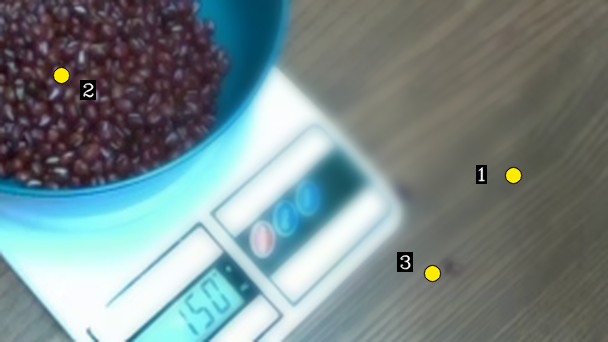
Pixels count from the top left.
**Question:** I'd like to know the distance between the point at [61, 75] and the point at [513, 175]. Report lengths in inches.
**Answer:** approx. 8.9 inches

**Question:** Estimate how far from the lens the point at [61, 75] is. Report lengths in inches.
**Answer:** approx. 11.8 inches

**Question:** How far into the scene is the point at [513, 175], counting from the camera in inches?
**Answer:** approx. 15.4 inches

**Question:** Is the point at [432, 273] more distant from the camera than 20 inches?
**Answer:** no

